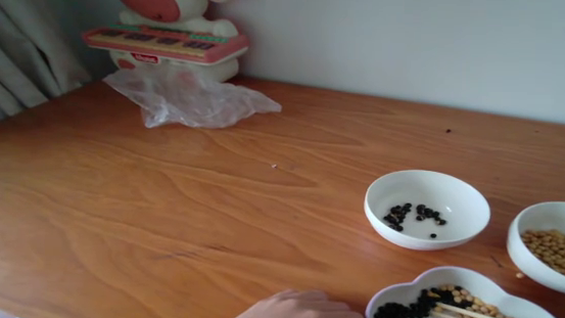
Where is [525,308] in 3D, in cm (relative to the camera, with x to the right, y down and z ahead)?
(18.9, 15.4, 20.6)

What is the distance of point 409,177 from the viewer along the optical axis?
0.329 m

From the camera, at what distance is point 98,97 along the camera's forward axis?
651 mm

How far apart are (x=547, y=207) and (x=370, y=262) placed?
0.596 feet

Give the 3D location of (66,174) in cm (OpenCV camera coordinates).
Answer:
(-27.7, 3.3, 44.6)

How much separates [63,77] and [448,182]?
68.6 centimetres

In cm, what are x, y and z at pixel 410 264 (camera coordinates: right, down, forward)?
(12.7, 13.9, 28.5)

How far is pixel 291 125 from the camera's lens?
0.525 metres

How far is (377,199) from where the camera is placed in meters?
0.317

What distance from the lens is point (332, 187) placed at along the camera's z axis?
39.4 cm

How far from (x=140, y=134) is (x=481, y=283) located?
0.520m

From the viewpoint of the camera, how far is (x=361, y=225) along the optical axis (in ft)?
1.094

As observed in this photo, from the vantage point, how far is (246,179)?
416 mm

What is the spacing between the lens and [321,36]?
0.581m

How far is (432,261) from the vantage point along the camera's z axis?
288 mm

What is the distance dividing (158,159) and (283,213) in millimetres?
217
